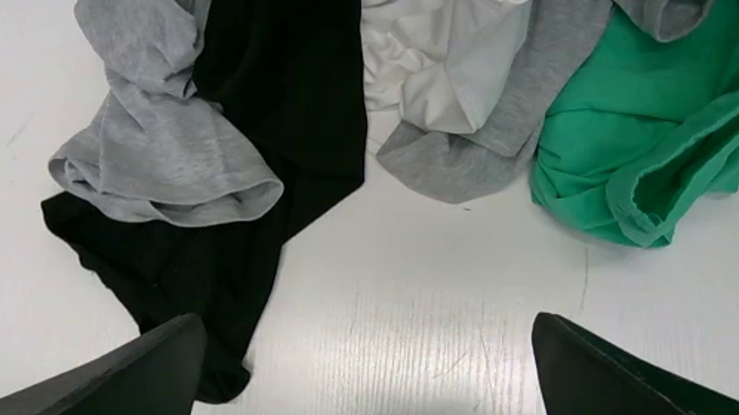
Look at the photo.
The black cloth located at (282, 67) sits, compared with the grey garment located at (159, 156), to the right in the photo.
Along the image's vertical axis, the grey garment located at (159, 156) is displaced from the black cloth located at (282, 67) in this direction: down.
